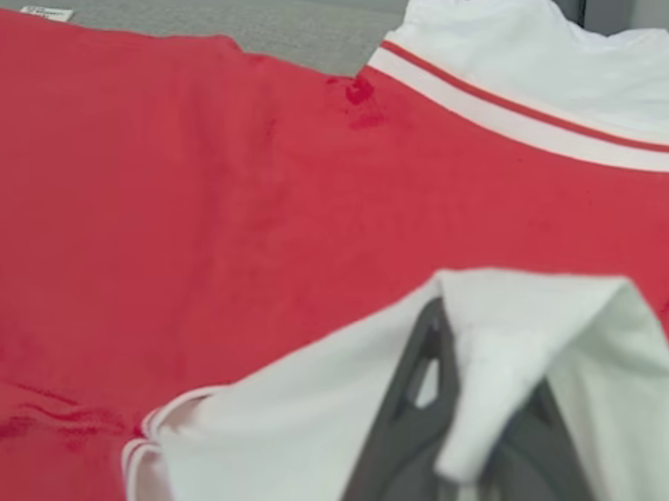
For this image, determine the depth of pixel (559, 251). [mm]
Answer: approximately 223 millimetres
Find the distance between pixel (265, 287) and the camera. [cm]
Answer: approximately 24.0 centimetres
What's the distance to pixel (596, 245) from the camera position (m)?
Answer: approximately 0.221 metres
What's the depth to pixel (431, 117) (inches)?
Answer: approximately 10.5 inches
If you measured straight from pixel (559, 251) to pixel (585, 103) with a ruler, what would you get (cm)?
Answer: approximately 7.4 centimetres
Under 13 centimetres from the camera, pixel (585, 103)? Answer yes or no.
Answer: no
